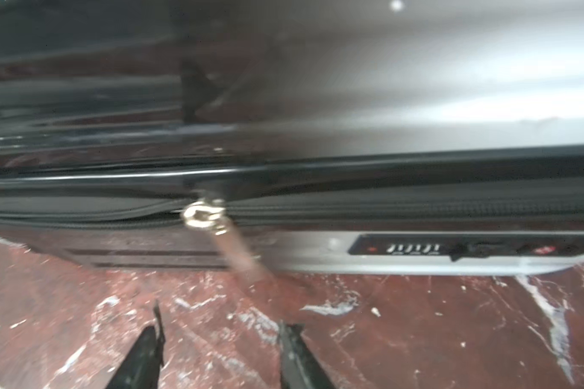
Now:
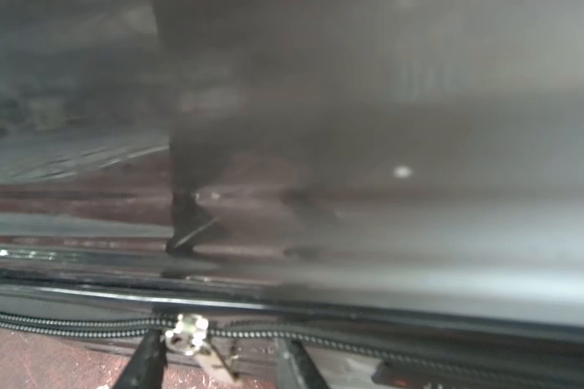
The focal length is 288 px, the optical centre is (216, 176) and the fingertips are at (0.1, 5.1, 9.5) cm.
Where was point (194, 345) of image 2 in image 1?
[213, 219]
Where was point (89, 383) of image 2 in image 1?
[96, 296]
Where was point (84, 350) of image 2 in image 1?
[89, 269]
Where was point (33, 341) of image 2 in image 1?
[34, 270]
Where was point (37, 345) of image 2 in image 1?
[39, 273]
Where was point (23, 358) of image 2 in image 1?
[27, 285]
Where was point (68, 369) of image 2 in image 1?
[74, 288]
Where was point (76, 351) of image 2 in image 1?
[79, 272]
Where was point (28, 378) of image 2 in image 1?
[36, 300]
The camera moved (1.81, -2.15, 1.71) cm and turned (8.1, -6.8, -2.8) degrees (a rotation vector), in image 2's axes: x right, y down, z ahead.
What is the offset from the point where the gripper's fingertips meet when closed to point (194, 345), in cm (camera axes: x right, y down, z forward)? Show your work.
Match in image 1: (213, 219)
Lens distortion: small, but non-square pixels can throw off triangulation
Depth by eye ≈ 7.9 cm
Right of the camera ≈ -0.6 cm
Down from the camera ≈ 4.3 cm
From the fingertips = (right, down, depth) − fingertips = (-0.6, 4.3, 7.9) − (0.1, 5.1, 9.5) = (-0.7, -0.8, -1.6) cm
Is that point where the fingertips would close? maybe
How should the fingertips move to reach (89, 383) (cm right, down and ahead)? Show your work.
Match in image 1: (96, 296)
Lens distortion: small, but non-square pixels can throw off triangulation
Depth by eye ≈ 20.4 cm
Right of the camera ≈ -9.0 cm
Down from the camera ≈ 13.7 cm
From the fingertips = (right, down, depth) − fingertips = (-9.0, 13.7, 20.4) − (0.1, 5.1, 9.5) = (-9.1, 8.6, 10.9) cm
Is that point where the fingertips would close? no
